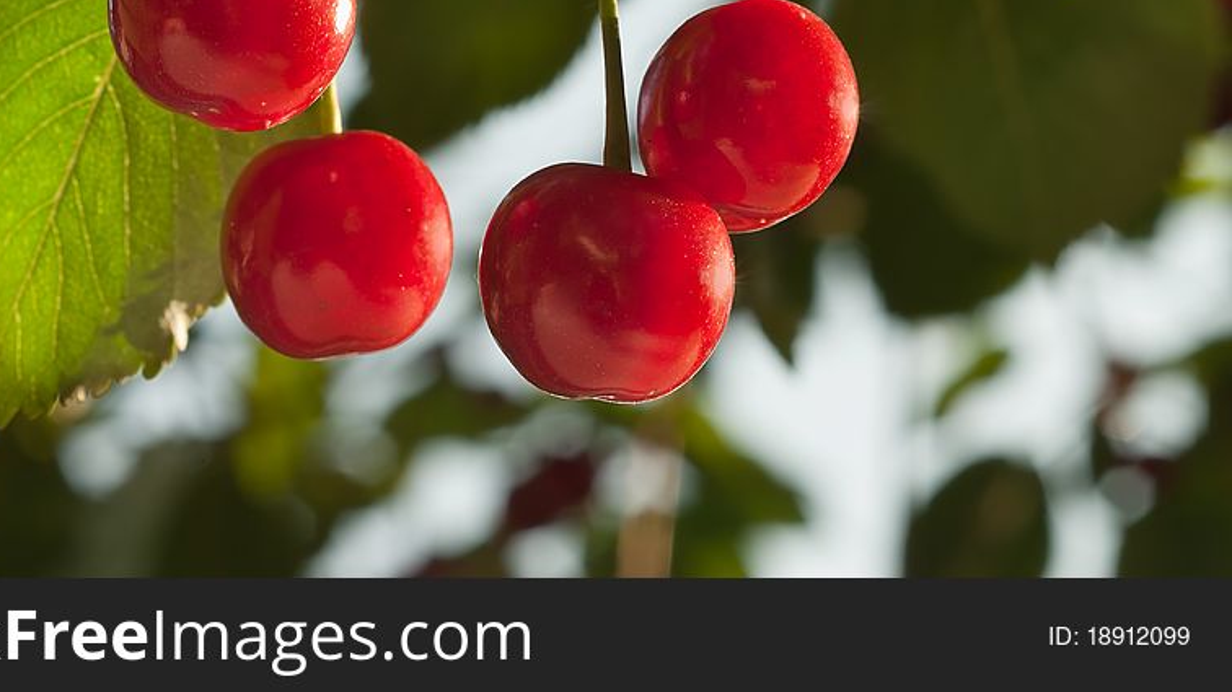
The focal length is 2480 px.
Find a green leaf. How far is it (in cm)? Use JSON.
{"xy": [67, 116], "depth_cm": 24.0}
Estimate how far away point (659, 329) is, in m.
0.204
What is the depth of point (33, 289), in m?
0.237
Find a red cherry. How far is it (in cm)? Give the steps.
Position in the image: (605, 284)
Edge pixels: (481, 248), (726, 316)
Size in the image = √((726 - 481)² + (316 - 248)²) = 254 px
Physical size ≈ 2.1 cm
Depth = focal length × physical size / size in the image = 2480 × 2.1 / 254 = 20.5 cm
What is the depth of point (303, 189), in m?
0.214
